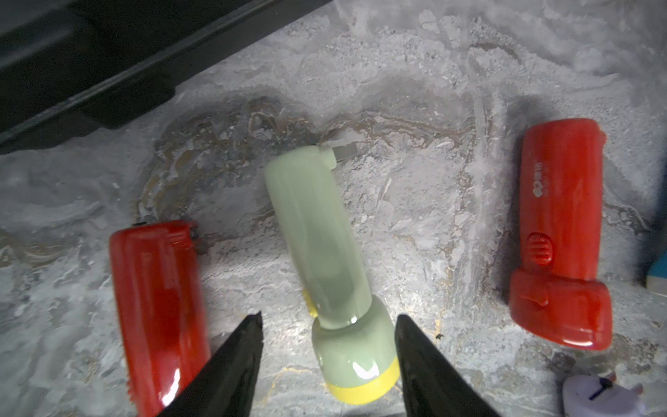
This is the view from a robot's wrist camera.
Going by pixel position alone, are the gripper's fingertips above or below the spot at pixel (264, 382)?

above

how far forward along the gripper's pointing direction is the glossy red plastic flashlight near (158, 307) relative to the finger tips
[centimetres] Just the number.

1.5

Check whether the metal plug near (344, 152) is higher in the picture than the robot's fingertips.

yes

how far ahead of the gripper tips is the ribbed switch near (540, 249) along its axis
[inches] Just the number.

1.9

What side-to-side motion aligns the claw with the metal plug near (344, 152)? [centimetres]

1.0 right

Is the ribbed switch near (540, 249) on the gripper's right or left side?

right

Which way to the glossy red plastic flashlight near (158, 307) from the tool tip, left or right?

left

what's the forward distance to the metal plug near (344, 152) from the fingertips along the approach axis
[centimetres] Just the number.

8.3

